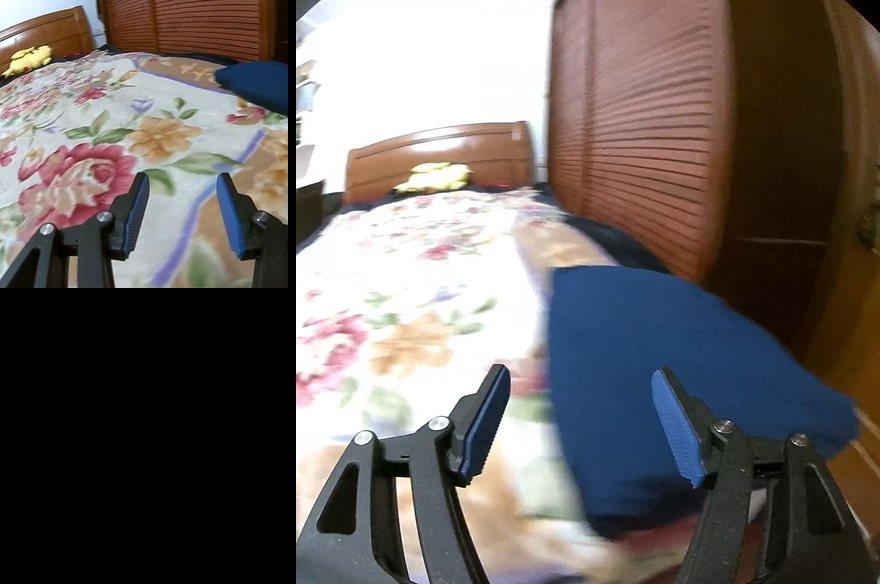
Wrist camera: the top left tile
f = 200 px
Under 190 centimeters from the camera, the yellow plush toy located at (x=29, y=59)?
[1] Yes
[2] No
1
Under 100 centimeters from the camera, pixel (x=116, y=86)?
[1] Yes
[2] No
1
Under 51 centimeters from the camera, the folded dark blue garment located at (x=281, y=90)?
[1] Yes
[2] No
1
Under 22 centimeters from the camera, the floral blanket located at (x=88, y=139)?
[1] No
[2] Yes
1
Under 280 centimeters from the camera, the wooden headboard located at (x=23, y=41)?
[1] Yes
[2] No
1
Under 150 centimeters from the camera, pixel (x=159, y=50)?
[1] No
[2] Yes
2
